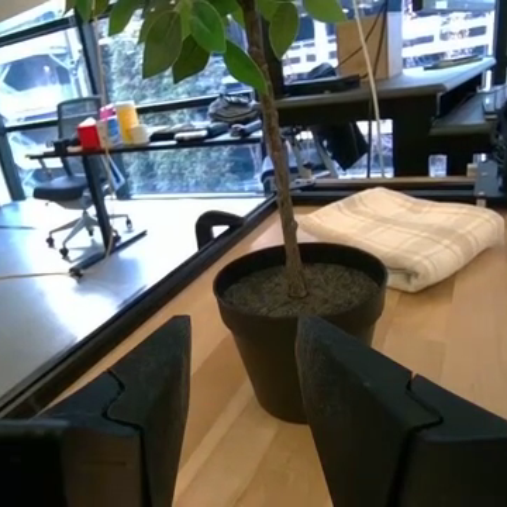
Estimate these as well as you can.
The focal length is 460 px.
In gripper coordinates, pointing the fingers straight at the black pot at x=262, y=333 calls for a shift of 2.5 cm to the right and 8.6 cm down.
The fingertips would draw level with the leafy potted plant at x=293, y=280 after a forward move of 20.6 cm.
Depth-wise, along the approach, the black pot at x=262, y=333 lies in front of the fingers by 15.5 cm.
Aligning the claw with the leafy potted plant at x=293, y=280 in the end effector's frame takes 5.2 cm to the right and 7.2 cm down.
